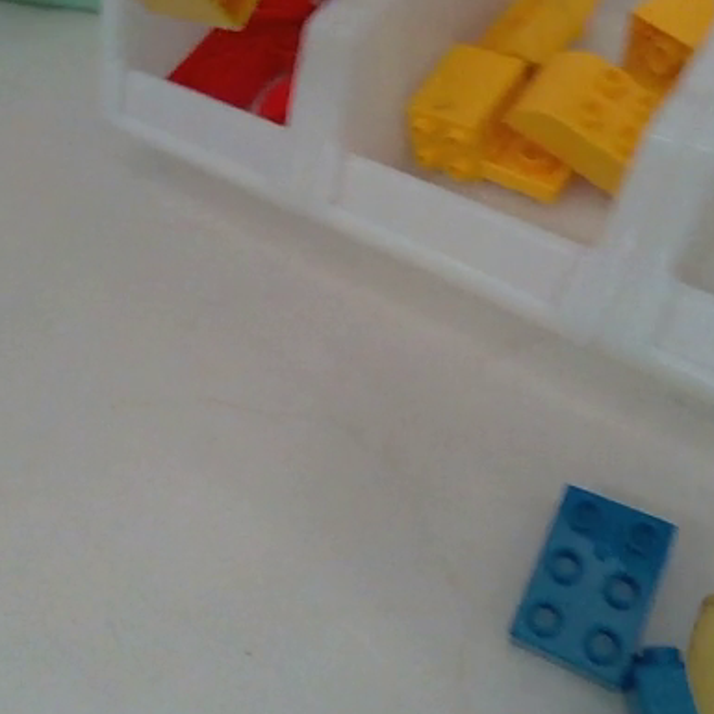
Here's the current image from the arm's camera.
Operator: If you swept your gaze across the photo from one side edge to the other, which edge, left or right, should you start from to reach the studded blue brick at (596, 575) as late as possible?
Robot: left
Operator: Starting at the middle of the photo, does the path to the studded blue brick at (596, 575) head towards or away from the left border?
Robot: away from
